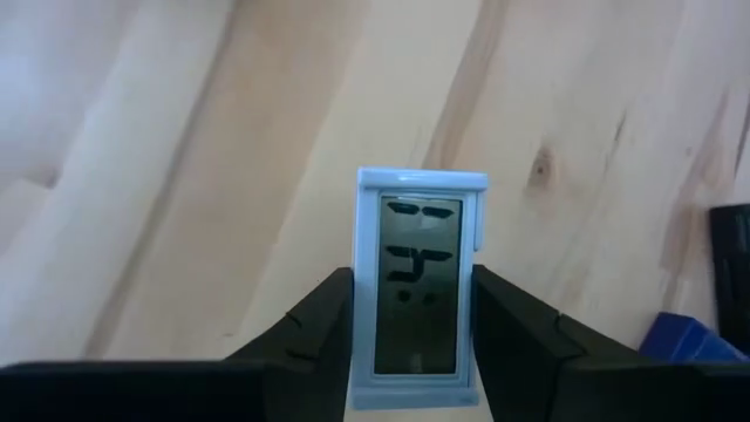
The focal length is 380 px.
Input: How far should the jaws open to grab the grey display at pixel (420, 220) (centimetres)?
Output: ~2.0 cm.
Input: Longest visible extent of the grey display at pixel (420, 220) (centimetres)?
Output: ~4.3 cm.
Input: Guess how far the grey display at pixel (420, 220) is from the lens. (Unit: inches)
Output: ~3.7 in.
